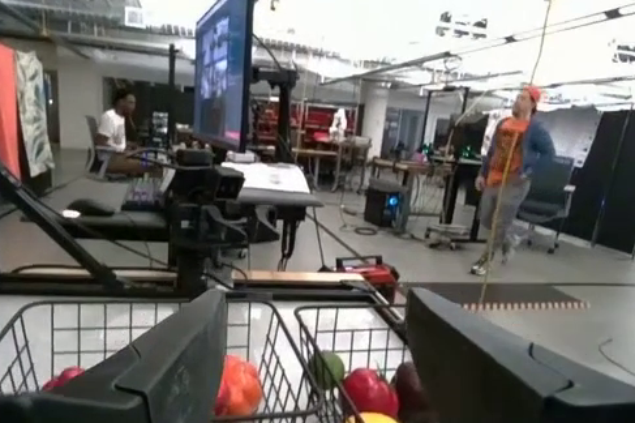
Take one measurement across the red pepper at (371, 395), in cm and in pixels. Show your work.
True span ≈ 6.7 cm
Opposite edges: (350, 374), (393, 417)
Apparent span = √((393 - 350)² + (417 - 374)²) = 61 px
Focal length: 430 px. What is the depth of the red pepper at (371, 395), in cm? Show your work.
Distance from the camera = focal length · true span / apparent span = 430 · 6.7 / 61 = 47.2 cm
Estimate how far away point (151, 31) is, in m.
5.582
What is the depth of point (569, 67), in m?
5.441
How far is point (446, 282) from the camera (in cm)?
391.1
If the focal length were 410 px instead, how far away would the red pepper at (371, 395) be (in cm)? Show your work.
Distance from the camera = focal length · true span / apparent span = 410 · 6.7 / 61 = 45.0 cm
